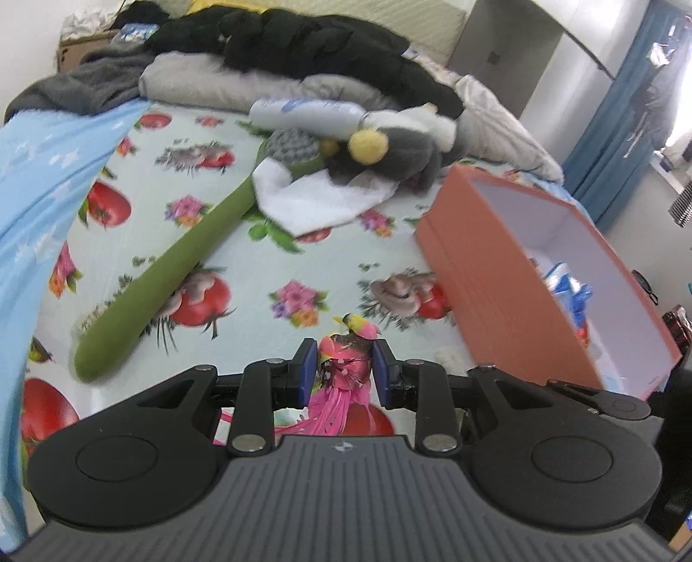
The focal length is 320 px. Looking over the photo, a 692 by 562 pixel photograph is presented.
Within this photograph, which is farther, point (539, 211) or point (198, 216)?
point (539, 211)

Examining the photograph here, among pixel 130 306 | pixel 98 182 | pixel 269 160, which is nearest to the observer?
pixel 130 306

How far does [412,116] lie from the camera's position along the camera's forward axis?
538 millimetres

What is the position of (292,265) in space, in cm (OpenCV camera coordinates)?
(-5.8, -0.8, 34.8)

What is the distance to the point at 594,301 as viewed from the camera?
1.437ft

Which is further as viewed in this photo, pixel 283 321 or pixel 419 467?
pixel 283 321

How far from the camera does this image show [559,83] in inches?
59.64

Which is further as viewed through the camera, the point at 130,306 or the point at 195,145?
the point at 195,145

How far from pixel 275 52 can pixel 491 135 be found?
1.990 feet

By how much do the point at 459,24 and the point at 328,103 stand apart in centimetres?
192.7

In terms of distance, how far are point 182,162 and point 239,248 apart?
195 mm

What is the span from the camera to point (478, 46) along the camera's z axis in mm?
1699

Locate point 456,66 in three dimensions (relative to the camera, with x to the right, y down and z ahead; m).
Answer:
(0.761, -1.414, 1.809)

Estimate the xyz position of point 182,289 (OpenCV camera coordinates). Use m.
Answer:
(-0.156, 0.016, 0.281)

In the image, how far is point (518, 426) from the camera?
0.198ft

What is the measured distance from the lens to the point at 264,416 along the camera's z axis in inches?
2.78

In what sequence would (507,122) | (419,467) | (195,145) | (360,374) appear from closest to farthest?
(419,467), (360,374), (195,145), (507,122)

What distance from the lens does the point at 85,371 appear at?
18.0 centimetres

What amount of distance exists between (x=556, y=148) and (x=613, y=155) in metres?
0.487

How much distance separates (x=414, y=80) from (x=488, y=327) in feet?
1.803

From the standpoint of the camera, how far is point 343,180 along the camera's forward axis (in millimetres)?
455

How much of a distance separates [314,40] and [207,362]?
0.698 metres

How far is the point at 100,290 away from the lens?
0.780 feet
